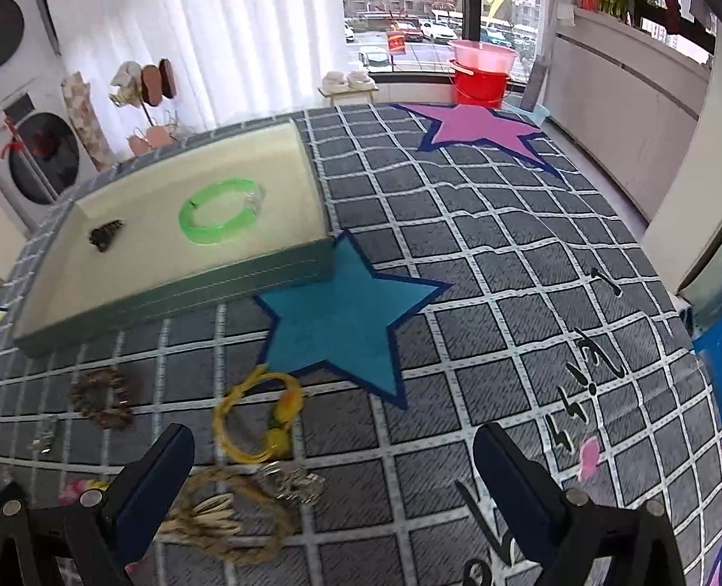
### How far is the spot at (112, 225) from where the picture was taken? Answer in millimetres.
approximately 259 mm

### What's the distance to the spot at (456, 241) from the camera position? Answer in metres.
approximately 0.235 m

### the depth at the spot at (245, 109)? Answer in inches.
approximately 62.8 in

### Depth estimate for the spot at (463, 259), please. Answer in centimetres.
approximately 22.4 cm

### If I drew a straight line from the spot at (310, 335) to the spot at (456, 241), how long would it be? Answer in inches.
approximately 4.9 in

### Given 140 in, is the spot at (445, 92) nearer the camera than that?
yep

